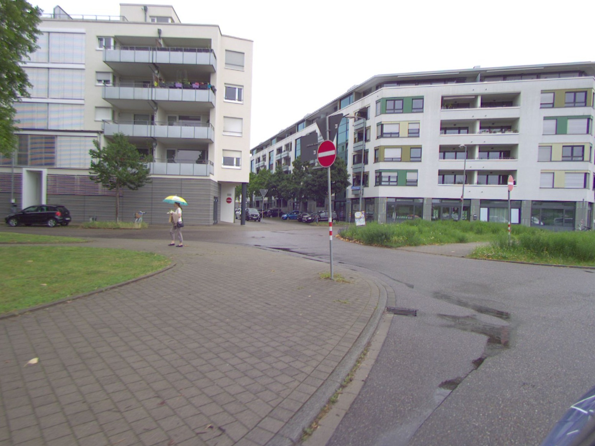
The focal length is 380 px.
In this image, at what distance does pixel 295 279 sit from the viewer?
326 inches

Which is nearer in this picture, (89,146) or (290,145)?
(89,146)

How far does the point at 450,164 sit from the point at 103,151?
36565 millimetres

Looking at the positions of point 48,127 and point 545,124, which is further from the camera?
point 545,124

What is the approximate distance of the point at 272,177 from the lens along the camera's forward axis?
212 ft

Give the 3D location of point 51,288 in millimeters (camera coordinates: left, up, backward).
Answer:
(3838, -988, -5754)

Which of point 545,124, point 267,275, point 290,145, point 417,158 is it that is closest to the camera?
point 267,275

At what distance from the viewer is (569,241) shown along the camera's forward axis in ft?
46.3

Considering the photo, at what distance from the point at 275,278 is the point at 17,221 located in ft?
78.3

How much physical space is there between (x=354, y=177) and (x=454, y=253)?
126ft

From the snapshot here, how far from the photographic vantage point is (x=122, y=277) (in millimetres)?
6792

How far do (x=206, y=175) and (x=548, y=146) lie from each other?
1458 inches

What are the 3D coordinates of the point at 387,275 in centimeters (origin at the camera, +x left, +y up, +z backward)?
(-228, -128, -986)

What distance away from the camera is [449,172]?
4734 cm

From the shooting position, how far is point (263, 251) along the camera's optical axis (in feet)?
46.6

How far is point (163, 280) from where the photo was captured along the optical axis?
705 centimetres

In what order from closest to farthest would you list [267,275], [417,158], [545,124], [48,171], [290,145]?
[267,275], [48,171], [545,124], [417,158], [290,145]

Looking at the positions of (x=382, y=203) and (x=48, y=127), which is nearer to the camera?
(x=48, y=127)

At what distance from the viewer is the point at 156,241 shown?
56.4 ft

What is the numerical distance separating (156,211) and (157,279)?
23383 millimetres

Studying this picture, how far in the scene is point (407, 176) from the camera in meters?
45.9

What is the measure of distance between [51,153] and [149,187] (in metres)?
8.04

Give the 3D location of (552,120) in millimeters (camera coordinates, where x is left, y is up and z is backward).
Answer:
(-27432, 10641, -42564)
